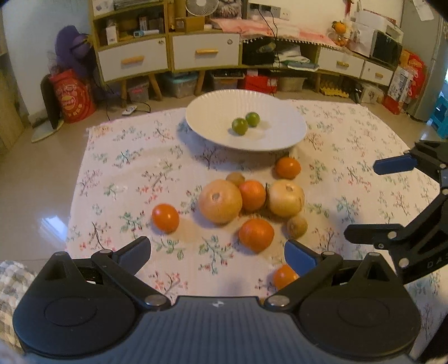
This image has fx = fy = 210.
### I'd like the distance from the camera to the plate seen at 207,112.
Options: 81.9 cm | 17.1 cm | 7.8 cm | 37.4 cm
37.4 cm

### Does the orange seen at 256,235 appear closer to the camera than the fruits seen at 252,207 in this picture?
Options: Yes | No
Yes

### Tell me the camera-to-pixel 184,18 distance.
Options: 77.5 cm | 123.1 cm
77.5 cm

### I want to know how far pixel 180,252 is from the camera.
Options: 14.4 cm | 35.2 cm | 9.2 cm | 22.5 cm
22.5 cm

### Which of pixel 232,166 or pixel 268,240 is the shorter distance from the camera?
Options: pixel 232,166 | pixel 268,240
pixel 268,240

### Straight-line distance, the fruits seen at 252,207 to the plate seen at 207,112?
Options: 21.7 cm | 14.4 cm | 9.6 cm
21.7 cm

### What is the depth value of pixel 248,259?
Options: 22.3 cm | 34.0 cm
22.3 cm

